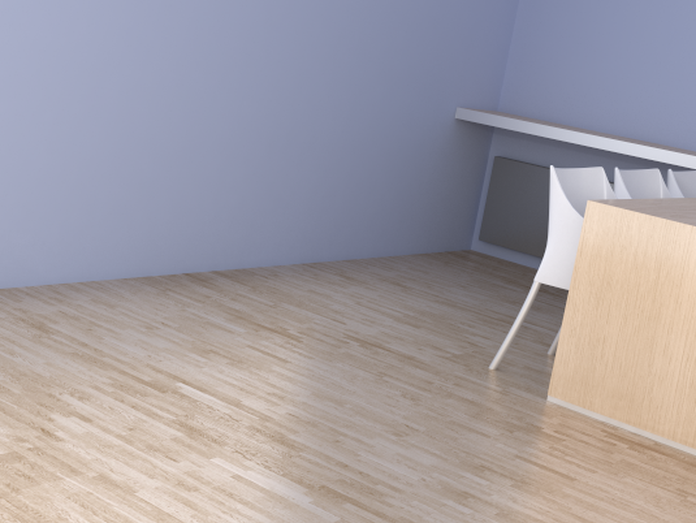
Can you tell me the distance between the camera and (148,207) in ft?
15.5

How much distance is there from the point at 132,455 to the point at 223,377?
78 centimetres

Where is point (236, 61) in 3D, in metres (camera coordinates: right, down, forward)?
(-0.48, -0.86, 4.91)

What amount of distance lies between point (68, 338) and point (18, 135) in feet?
2.69

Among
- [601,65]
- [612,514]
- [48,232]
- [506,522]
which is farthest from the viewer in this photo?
[601,65]

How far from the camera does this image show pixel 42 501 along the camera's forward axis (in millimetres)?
2588

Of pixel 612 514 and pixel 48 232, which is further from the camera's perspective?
pixel 48 232

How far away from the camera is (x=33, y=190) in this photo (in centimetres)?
422

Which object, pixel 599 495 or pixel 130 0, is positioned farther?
pixel 130 0

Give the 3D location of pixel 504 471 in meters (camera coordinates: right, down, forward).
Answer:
(0.44, 0.59, 3.34)

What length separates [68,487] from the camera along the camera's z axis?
8.81ft

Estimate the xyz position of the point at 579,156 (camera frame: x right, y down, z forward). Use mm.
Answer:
(1295, -589, 6510)

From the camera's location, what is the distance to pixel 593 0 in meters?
6.40

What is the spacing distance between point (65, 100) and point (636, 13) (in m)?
3.40

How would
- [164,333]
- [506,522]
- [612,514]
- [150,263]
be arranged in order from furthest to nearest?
[150,263] > [164,333] > [612,514] > [506,522]

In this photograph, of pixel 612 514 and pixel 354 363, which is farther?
pixel 354 363

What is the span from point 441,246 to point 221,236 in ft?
6.23

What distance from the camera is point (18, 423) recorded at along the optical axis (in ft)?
9.84

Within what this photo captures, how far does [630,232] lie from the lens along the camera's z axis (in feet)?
12.8

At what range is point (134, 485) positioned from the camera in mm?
2761

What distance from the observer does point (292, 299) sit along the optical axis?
16.0ft

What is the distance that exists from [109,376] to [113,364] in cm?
12

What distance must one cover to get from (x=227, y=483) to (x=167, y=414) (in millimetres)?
458
